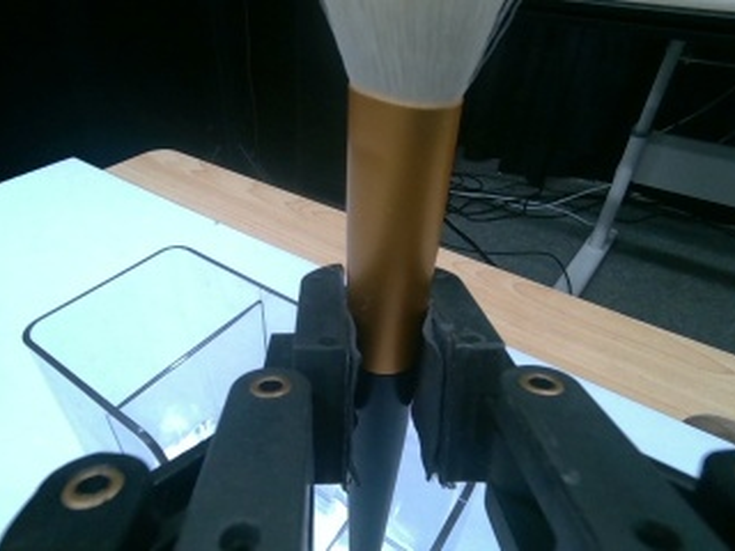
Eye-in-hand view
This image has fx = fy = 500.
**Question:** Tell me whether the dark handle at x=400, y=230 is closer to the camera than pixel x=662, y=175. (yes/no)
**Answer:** Yes

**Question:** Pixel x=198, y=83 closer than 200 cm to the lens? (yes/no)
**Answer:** Yes

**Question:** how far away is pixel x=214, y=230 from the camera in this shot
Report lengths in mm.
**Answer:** Around 377 mm

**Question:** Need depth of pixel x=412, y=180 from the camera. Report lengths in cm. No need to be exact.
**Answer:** Around 7 cm

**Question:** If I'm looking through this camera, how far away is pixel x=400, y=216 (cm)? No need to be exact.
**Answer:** Around 8 cm

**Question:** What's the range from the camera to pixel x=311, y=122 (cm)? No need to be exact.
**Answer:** Around 154 cm

